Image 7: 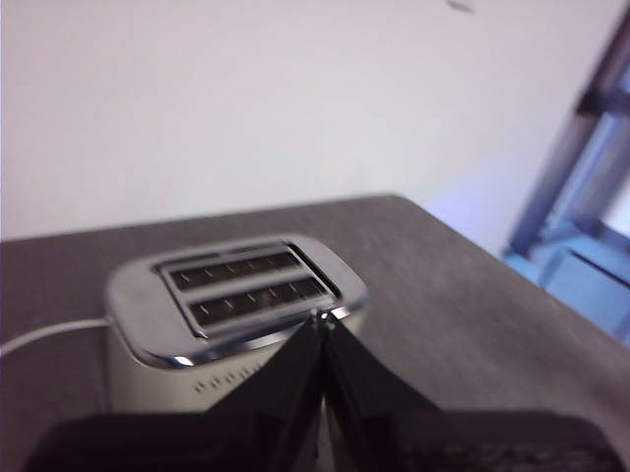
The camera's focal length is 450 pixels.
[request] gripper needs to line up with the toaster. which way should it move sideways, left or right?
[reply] Left.
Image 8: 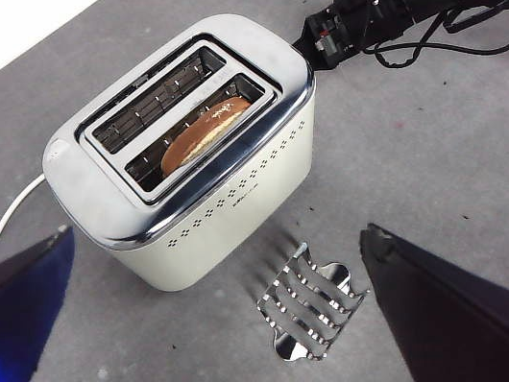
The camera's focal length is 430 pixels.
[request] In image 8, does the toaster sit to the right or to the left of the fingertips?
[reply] Left.
